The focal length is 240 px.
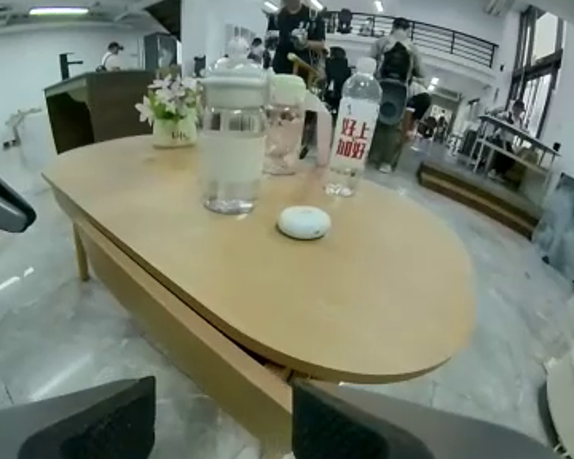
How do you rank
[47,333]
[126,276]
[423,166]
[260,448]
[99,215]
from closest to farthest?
[126,276], [99,215], [260,448], [47,333], [423,166]

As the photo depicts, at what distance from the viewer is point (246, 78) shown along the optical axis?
23.7 cm

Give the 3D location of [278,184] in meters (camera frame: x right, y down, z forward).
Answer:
(-0.014, -0.081, 0.437)

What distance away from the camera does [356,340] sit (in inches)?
6.70

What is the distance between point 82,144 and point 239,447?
2.269 m

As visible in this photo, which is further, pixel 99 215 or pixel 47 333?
pixel 47 333

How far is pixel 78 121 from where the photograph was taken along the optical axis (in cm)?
140.4

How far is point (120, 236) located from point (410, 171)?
11.995ft

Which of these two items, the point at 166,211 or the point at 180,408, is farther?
the point at 180,408

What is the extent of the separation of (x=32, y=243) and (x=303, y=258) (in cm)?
134.4

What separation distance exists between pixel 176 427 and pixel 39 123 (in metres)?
3.193

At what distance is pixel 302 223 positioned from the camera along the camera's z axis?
0.893ft

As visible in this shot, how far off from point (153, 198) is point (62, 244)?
967 mm

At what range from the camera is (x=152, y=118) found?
544 millimetres

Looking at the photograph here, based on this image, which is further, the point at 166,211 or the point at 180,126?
the point at 180,126

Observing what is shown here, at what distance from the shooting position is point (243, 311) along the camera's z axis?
0.171 meters

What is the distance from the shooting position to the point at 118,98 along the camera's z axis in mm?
1097

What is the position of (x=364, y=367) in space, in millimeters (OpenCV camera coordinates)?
(57, 91, 151)

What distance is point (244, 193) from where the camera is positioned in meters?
0.298

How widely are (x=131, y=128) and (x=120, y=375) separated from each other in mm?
1404

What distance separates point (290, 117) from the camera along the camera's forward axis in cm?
43.5

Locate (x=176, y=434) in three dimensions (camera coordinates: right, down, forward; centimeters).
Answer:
(-21.5, 44.1, 36.7)

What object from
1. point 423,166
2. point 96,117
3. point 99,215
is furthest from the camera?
point 423,166
